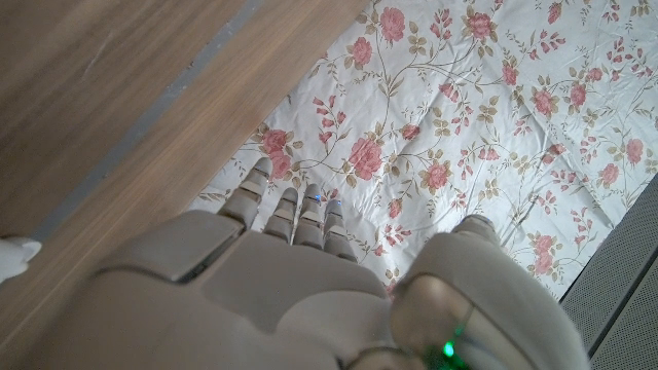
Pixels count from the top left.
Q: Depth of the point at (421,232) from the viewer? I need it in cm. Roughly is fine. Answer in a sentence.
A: The depth of the point at (421,232) is 54 cm.
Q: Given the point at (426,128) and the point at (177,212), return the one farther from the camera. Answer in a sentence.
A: Of the point at (426,128) and the point at (177,212), the one farther from the camera is the point at (426,128).
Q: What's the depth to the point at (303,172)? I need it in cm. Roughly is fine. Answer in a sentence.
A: The estimated depth of the point at (303,172) from the camera is 50 cm.
